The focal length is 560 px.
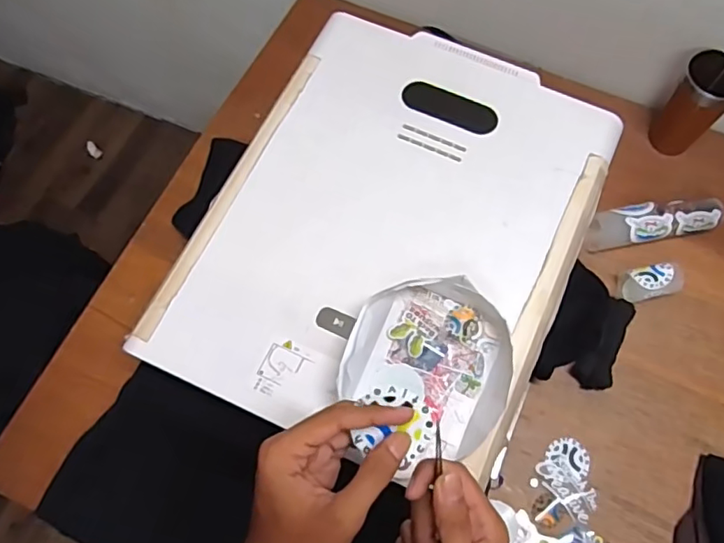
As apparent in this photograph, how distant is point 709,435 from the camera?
68.9 centimetres

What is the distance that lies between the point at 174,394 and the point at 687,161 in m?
0.83

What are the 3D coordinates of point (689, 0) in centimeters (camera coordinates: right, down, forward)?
(48.8, -40.4, 81.0)

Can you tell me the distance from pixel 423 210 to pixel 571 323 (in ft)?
0.85

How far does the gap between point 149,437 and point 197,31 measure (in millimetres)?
1606

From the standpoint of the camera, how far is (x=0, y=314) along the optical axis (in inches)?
40.59

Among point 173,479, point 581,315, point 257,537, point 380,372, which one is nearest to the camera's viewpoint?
point 257,537

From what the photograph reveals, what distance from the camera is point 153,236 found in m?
0.82

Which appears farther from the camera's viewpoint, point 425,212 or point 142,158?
point 142,158

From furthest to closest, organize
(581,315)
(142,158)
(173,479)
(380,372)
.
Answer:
(142,158) > (581,315) > (173,479) > (380,372)

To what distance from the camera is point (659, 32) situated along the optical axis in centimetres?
85.5

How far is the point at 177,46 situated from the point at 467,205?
160.9cm

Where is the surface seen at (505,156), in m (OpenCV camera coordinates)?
(0.171, -0.136, 0.656)

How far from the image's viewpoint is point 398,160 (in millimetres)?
667

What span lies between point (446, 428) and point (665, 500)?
341 millimetres

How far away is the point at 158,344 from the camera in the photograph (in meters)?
0.61

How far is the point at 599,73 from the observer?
3.051 feet

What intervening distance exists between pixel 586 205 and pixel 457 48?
0.883ft

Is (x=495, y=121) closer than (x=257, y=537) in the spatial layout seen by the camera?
No

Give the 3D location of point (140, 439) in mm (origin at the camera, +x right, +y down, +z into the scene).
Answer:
(-247, 188, 636)

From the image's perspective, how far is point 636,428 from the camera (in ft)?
2.30

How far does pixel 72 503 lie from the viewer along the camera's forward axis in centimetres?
65.6
